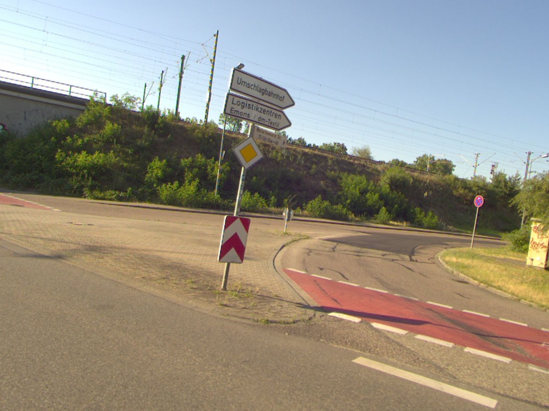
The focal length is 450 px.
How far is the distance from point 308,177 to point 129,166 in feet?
54.9

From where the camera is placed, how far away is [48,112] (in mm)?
35477

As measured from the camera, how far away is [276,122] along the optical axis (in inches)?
305

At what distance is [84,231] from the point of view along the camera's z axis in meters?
12.8

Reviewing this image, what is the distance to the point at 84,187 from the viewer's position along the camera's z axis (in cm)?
2710

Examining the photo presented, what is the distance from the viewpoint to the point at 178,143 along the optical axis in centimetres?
3637

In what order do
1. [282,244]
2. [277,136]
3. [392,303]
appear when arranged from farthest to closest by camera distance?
[282,244]
[392,303]
[277,136]

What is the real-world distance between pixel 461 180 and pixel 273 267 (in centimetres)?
4850

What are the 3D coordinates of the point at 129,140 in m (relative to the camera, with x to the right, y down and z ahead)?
(-10.58, -4.64, 33.46)

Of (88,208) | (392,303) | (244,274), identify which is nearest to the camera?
(392,303)

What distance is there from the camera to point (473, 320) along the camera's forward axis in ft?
26.6

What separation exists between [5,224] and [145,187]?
16.3 m

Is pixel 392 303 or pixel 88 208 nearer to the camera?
pixel 392 303

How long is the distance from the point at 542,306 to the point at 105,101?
34.2 meters

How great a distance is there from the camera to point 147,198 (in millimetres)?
27549

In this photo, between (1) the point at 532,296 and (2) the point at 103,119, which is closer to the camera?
(1) the point at 532,296

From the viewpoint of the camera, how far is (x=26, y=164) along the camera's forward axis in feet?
92.0

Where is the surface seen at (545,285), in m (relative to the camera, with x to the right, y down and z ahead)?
(8.67, 2.46, 13.91)

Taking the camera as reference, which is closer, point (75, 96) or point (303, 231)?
point (303, 231)

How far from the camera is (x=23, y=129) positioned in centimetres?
3483

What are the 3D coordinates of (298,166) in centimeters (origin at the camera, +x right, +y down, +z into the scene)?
(228, -352, 4196)

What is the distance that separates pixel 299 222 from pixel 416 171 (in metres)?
31.5

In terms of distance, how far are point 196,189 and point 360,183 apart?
19.5 meters
